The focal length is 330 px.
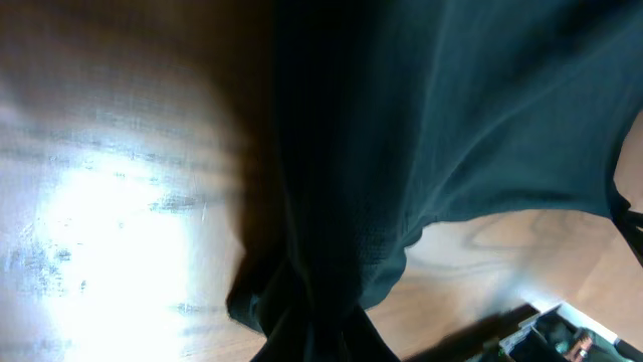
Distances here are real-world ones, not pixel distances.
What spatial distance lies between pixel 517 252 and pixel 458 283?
12.5cm

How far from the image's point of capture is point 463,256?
0.32 metres

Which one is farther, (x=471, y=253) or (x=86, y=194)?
(x=471, y=253)

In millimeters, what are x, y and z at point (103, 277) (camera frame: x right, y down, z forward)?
(-87, 38, 129)

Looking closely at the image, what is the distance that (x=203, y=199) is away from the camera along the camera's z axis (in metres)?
0.14

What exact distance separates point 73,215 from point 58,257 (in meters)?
0.02

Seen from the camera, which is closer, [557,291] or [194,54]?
[194,54]

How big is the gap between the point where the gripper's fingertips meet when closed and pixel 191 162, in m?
0.07

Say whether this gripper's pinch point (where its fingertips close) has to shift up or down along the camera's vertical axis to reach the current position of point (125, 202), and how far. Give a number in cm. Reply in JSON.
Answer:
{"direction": "up", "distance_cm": 2.6}

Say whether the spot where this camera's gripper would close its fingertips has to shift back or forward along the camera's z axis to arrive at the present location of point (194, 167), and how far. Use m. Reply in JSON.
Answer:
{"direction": "forward", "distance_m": 0.034}

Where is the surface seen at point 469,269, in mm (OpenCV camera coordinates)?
(154, 93, 343)

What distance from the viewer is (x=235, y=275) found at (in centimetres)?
16.7

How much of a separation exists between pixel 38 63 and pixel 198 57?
0.143ft

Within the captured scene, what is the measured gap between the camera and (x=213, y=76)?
0.12m

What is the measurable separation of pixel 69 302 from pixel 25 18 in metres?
0.10

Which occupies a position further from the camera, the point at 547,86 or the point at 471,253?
the point at 471,253

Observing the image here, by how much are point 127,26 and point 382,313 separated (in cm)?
26.0

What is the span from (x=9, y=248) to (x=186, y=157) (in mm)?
63

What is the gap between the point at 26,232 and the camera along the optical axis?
10.7 centimetres

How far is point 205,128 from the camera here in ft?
0.41

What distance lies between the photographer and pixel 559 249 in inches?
20.73

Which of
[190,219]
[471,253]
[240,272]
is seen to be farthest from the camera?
[471,253]

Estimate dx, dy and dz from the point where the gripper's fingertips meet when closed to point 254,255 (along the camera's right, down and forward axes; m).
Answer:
(-0.034, 0.005, 0.072)

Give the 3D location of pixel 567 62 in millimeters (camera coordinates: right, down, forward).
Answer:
(183, -89, 242)

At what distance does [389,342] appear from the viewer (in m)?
0.31

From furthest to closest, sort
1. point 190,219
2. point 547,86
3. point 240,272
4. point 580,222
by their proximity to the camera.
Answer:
point 580,222 → point 547,86 → point 240,272 → point 190,219

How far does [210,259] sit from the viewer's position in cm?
15.4
